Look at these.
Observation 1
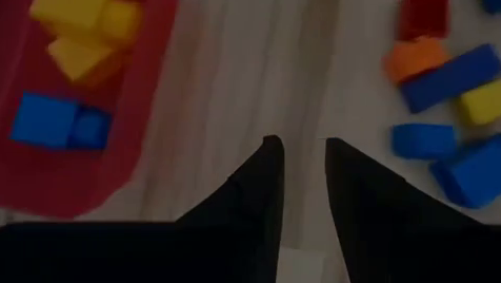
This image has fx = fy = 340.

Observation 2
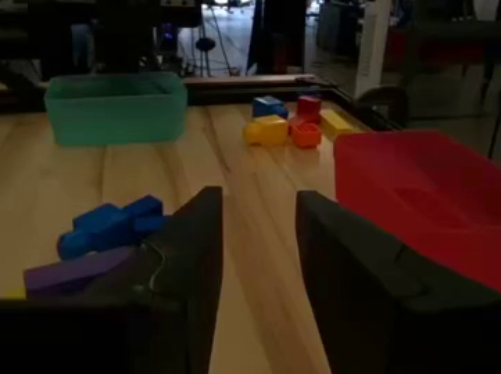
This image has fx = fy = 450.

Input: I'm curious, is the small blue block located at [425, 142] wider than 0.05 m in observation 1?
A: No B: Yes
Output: A: No
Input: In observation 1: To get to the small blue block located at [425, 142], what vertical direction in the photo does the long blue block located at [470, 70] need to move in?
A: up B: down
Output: B: down
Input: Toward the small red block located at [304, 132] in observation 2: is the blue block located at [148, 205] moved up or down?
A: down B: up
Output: B: up
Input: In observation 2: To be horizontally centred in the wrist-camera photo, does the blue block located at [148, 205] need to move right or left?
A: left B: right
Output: B: right
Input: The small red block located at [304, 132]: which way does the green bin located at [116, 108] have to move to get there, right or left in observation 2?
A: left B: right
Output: B: right
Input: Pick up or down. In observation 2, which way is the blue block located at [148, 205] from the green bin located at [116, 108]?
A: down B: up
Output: A: down
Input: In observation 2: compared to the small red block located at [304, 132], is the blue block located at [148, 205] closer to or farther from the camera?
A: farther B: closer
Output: B: closer
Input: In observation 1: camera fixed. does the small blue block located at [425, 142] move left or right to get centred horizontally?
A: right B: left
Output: B: left
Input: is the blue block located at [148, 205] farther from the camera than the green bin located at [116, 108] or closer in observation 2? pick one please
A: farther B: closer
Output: B: closer
